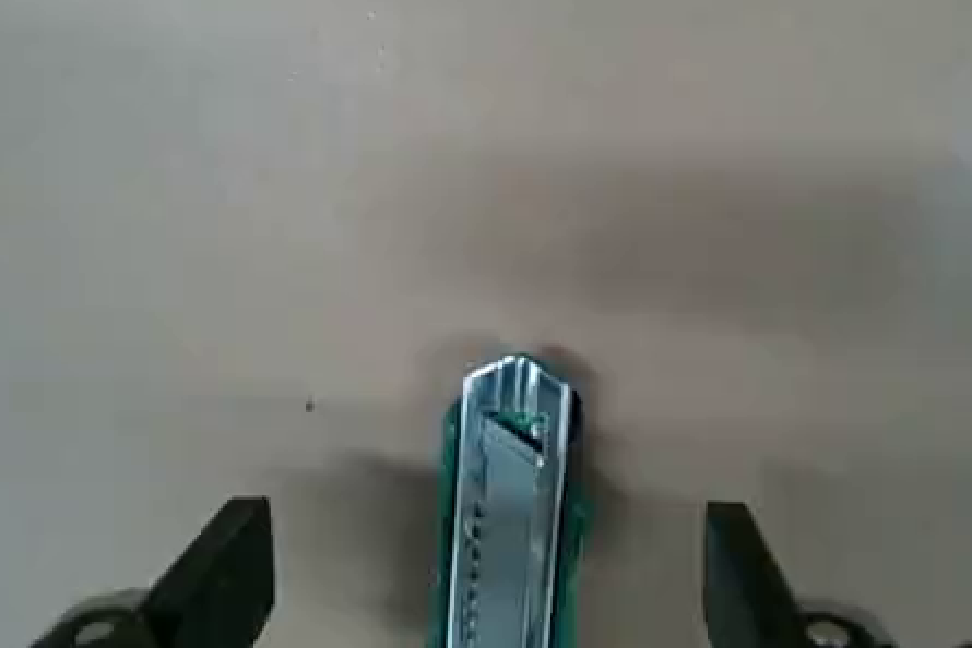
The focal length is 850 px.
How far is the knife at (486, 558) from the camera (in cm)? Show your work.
Physical span ~ 2.7 cm
Endpoints: (438, 555), (575, 566)
Span in the image = sqrt((575 - 438)**2 + (566 - 555)**2) = 137 px
Depth = focal length * physical span / span in the image = 850 * 2.7 / 137 = 16.8 cm
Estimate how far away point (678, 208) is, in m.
0.17
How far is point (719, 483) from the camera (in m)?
0.17
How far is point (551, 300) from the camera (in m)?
0.17
